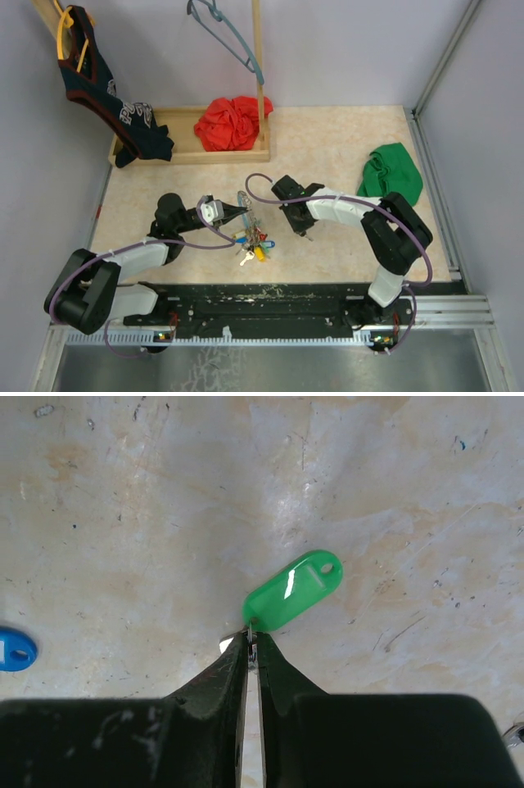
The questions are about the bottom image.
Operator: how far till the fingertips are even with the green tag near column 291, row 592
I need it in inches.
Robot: 0.4 in.
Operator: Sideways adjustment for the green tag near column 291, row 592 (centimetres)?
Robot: 1.6 cm right.
